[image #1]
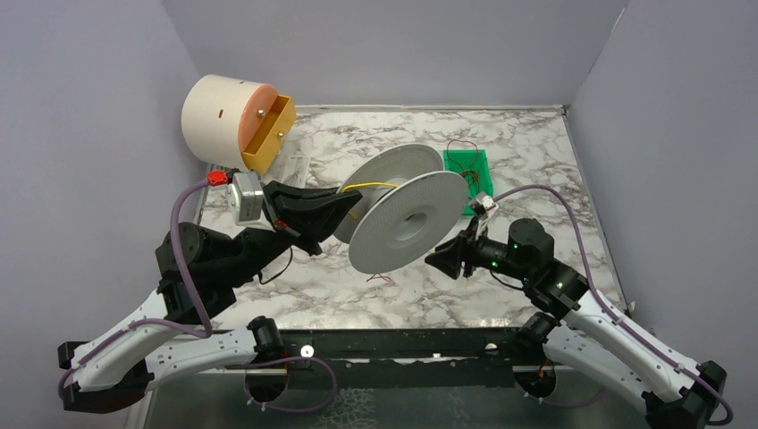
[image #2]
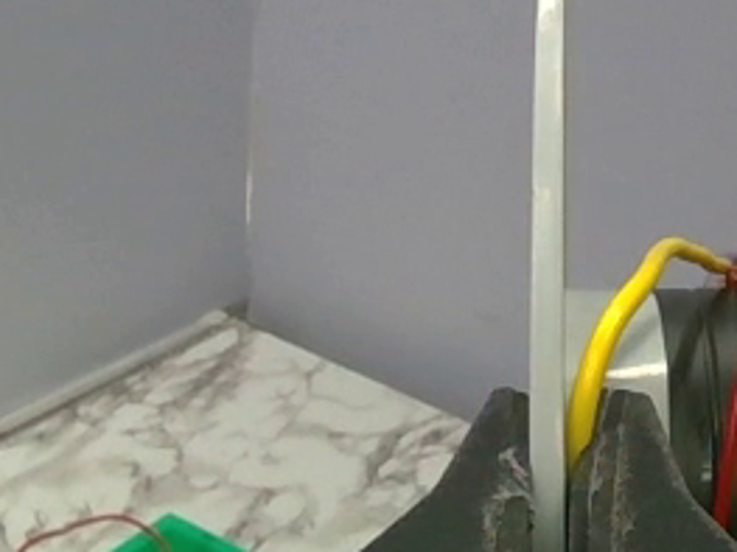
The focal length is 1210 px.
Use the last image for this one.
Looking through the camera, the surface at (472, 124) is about 97 cm away.
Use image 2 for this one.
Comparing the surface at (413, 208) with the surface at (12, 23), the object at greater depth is the surface at (413, 208).
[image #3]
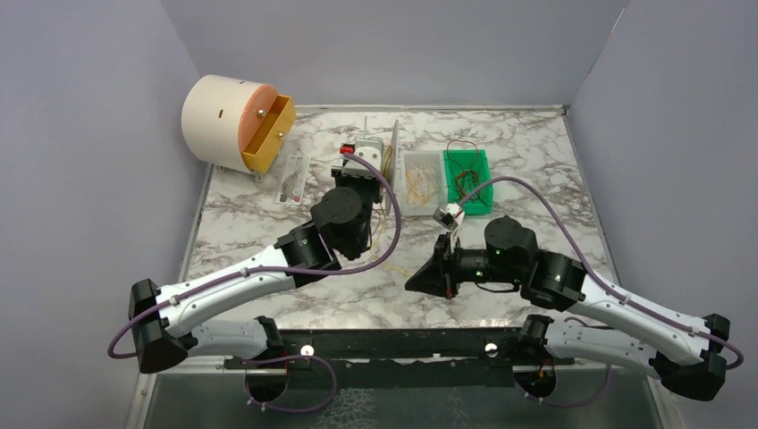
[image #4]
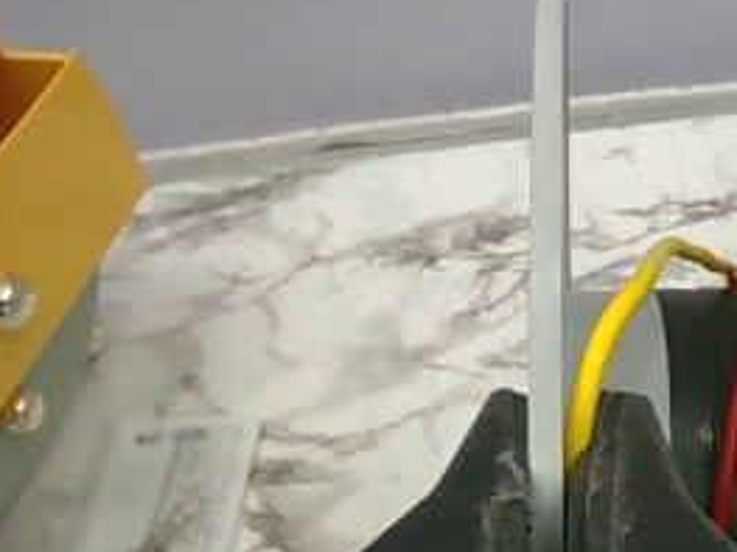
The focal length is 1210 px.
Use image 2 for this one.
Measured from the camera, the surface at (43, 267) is 99 cm away.
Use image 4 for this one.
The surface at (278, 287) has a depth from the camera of 68 cm.
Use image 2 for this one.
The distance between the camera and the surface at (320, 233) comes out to 112 cm.
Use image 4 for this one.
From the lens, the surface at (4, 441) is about 58 cm away.
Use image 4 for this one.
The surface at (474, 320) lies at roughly 63 cm from the camera.
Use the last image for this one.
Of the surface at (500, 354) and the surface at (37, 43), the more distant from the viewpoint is the surface at (37, 43).
